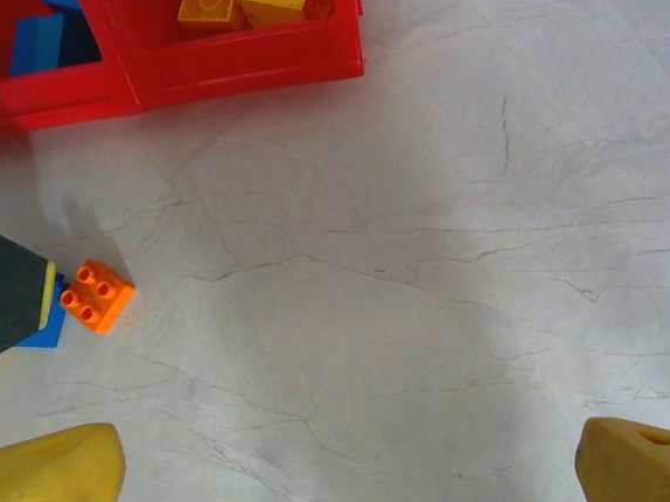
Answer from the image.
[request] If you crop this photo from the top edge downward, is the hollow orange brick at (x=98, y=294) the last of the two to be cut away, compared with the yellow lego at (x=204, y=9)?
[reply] yes
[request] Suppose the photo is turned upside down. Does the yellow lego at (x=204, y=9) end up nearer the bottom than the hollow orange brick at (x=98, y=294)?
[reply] yes
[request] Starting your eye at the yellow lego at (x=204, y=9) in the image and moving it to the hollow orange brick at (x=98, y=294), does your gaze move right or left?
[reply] left
